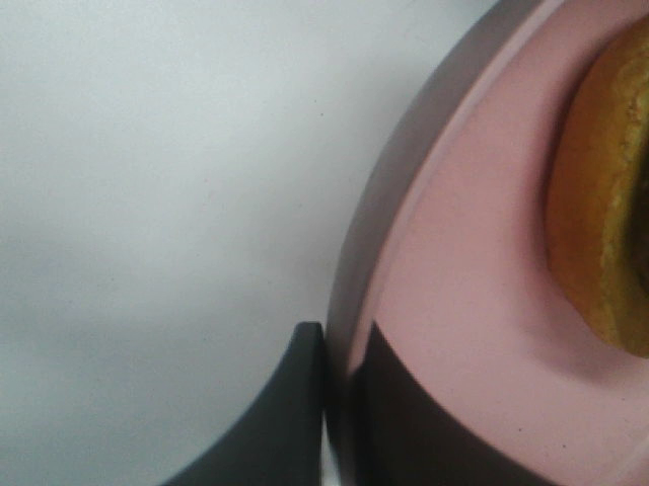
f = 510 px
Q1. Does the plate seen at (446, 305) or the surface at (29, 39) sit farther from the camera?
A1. the surface at (29, 39)

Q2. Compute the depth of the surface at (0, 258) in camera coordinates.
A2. 6.6 in

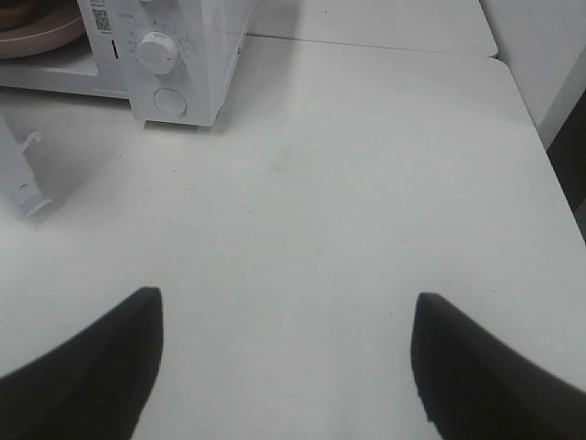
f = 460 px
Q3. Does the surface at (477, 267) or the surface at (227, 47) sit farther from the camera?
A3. the surface at (227, 47)

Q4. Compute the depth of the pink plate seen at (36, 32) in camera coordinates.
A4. 18.8 in

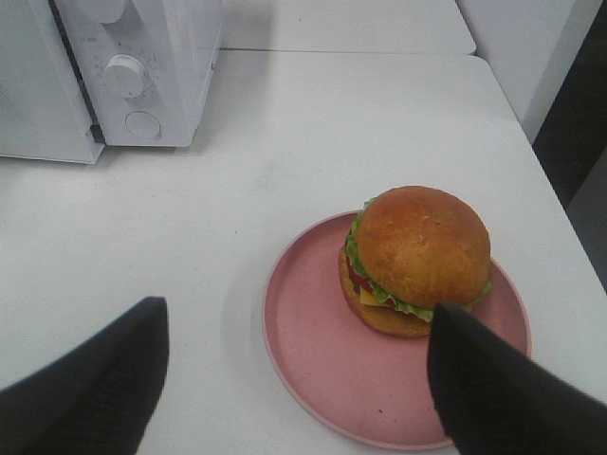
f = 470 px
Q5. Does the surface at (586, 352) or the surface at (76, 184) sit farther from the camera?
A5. the surface at (76, 184)

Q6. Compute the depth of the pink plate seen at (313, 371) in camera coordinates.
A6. 13.6 in

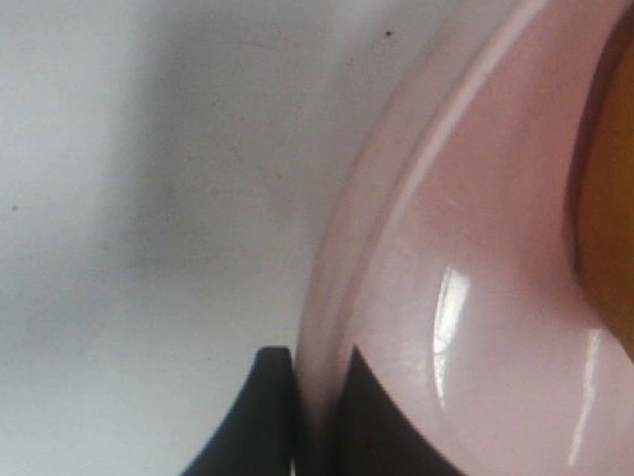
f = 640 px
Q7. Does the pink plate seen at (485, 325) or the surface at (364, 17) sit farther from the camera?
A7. the surface at (364, 17)

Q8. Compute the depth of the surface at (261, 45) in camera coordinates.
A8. 5.8 in

